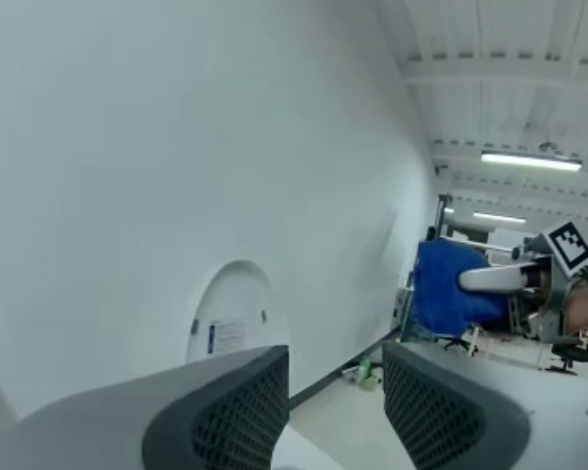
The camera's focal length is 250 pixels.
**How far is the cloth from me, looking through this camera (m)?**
~0.252 meters

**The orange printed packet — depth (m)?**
not in frame

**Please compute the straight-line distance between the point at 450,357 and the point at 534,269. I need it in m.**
~0.254 meters

